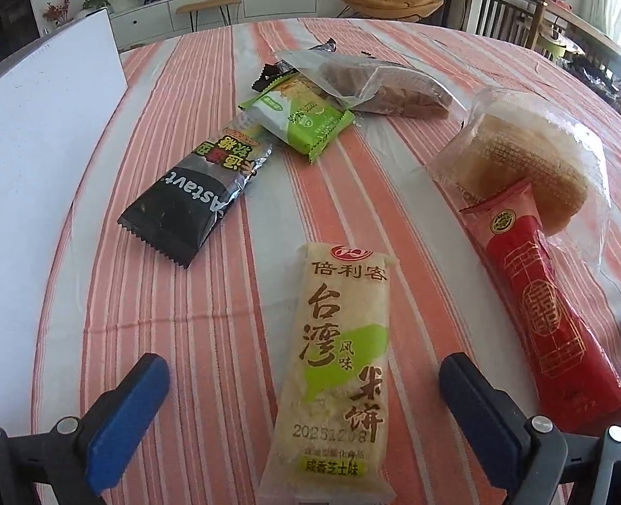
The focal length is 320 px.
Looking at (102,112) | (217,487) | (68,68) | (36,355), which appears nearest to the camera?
(217,487)

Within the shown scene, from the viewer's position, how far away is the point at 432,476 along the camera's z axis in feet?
0.29

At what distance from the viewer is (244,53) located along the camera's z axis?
0.32 metres

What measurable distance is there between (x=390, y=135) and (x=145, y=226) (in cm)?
16.5

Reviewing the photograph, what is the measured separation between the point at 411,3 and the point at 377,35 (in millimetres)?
1607

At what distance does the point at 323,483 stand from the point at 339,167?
0.16m

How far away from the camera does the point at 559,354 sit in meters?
0.09

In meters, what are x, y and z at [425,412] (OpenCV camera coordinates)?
(0.043, 0.059, 0.102)

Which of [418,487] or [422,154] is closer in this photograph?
[418,487]

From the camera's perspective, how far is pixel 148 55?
1.164 feet

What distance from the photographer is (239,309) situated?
127 mm

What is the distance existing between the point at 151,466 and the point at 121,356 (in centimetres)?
4.8

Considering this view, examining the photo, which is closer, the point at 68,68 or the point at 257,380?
the point at 257,380

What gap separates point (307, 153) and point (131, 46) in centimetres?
279.0

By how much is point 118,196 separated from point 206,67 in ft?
0.68

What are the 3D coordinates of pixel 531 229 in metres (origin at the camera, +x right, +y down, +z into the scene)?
(0.099, -0.011, 0.118)

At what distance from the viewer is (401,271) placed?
5.50 inches

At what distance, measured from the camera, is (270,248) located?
14.6 cm

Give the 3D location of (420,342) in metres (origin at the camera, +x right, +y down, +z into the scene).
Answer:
(0.045, 0.036, 0.119)

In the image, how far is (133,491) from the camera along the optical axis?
0.08 meters

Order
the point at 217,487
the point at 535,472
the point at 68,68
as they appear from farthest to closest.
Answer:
the point at 68,68 > the point at 217,487 > the point at 535,472

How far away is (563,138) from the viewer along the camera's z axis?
0.13 metres

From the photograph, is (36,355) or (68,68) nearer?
(36,355)
